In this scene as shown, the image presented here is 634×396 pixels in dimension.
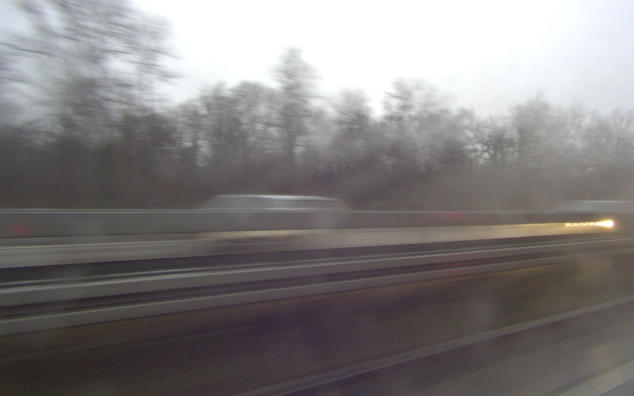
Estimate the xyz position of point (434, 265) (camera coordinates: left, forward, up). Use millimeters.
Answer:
(-1496, 4565, -824)

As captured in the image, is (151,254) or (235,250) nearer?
(151,254)

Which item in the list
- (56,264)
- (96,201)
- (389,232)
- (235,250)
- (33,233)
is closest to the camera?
(33,233)

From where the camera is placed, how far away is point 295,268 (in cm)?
357

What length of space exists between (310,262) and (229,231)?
89 centimetres

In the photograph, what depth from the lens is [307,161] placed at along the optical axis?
3373 centimetres

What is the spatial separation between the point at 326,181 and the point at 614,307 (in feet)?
122

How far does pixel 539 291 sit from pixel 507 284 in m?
0.45

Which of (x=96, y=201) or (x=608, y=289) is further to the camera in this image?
(x=608, y=289)

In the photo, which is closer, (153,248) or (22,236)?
(22,236)

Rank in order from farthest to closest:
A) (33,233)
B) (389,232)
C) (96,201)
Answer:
(389,232) → (96,201) → (33,233)

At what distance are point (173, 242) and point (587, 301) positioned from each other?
5.57 meters

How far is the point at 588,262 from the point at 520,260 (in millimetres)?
3630

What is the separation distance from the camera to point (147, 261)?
3.66 metres

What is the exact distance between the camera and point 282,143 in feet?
124

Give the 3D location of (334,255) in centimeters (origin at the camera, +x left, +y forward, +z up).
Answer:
(-21, 422, -65)

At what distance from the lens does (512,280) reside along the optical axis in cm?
524

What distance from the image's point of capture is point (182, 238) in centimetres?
329

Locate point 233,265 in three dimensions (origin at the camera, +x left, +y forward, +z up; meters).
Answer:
(0.87, 3.81, -0.68)

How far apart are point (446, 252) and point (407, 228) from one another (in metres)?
0.68

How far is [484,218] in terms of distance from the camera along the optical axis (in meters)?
5.30

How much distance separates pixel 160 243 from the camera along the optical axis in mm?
3303

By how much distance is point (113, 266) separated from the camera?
11.4 feet
